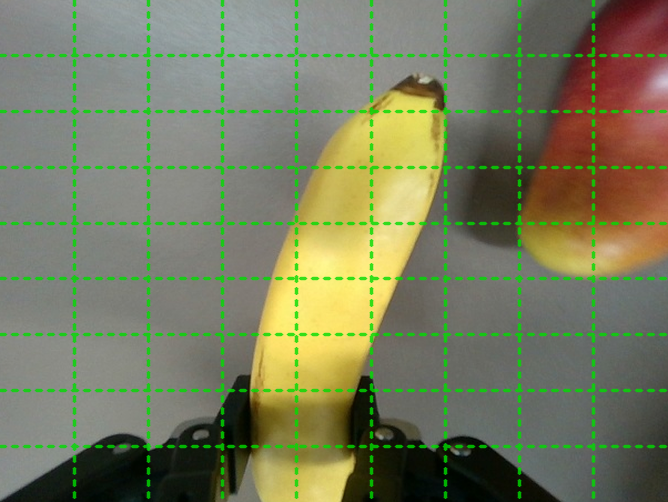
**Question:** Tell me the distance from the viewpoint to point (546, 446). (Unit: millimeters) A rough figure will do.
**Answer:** Looking through the camera, point (546, 446) is about 228 millimetres away.

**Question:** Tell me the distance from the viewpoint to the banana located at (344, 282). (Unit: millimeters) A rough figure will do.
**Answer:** The banana located at (344, 282) is at a depth of 118 millimetres.

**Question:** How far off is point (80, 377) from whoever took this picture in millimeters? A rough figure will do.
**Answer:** The distance from the camera to point (80, 377) is 230 millimetres.

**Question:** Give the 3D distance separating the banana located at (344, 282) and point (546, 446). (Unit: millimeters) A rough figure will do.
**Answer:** The vector from the banana located at (344, 282) to point (546, 446) has a length of 182 millimetres.

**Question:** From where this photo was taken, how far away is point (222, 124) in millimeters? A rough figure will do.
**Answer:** Seen from the camera, point (222, 124) lies at a depth of 184 millimetres.

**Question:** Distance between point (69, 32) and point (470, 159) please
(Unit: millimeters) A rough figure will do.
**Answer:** The direct distance between point (69, 32) and point (470, 159) works out to 175 millimetres.

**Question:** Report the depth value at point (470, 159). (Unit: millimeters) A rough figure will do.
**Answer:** The estimated depth of point (470, 159) from the camera is 183 millimetres.

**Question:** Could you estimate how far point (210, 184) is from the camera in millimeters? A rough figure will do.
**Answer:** Point (210, 184) is at a depth of 192 millimetres.

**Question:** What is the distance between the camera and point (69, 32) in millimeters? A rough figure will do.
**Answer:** The image puts point (69, 32) at a depth of 175 millimetres.

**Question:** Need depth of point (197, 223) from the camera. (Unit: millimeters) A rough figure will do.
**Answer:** In this image, the depth of point (197, 223) is roughly 199 millimetres.

